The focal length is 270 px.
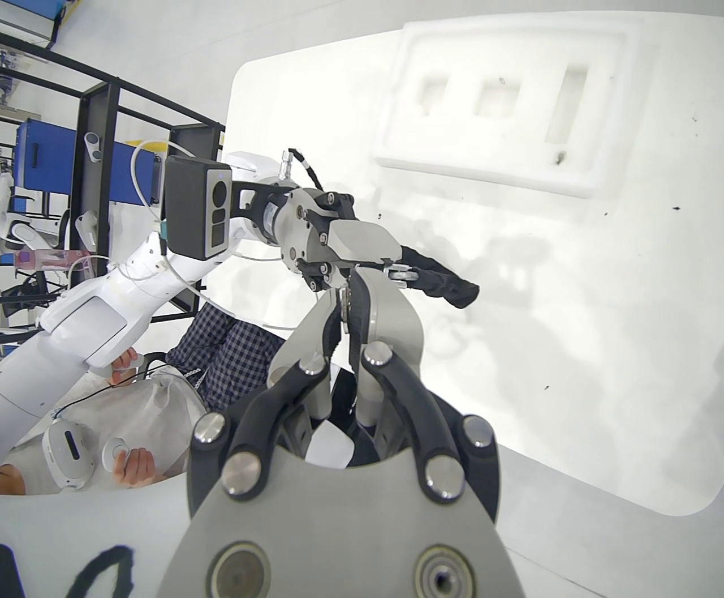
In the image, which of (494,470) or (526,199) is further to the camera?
(526,199)

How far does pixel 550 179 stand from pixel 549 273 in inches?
4.69

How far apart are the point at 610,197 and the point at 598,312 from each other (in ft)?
0.470

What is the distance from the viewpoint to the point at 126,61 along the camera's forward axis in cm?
220.7

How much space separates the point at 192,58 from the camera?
169.9 centimetres

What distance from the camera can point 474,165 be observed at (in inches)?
13.99

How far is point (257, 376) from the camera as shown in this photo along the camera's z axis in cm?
79.7

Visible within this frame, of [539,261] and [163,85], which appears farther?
[163,85]

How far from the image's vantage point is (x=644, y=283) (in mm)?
297

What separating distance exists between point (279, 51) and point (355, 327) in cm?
175.1

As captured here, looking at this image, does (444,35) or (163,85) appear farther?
(163,85)

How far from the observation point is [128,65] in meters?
2.184

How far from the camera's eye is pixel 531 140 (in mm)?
324

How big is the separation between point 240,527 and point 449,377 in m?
0.423

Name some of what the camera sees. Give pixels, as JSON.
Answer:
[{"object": "thick cable", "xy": [440, 282]}]

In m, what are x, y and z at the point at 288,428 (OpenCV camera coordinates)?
(-0.018, 0.037, 0.070)

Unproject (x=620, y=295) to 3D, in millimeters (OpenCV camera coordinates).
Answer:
(325, 9, 310)

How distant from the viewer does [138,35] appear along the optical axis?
2095 mm
